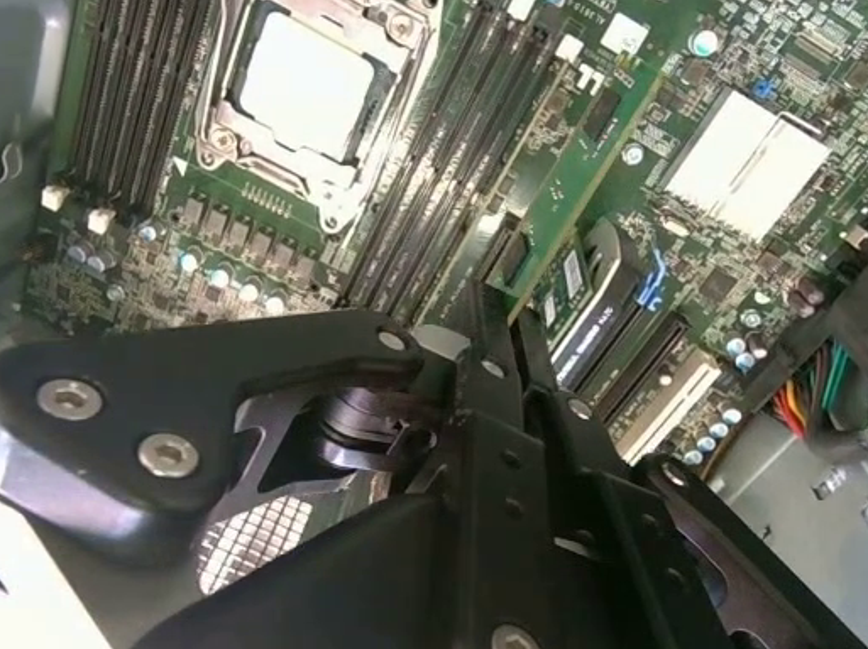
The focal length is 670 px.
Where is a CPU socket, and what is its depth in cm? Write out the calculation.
Location: (322, 59)
Endpoints: (208, 70), (406, 114)
Span in the image = √((406 − 208)² + (114 − 70)²) = 203 px
Real span ≈ 7.7 cm
Depth = focal length × real span ÷ span in the image = 670 × 7.7 ÷ 203 = 25.4 cm
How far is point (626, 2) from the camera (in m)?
0.231
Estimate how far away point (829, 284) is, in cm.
27.3
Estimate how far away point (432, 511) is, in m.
0.089
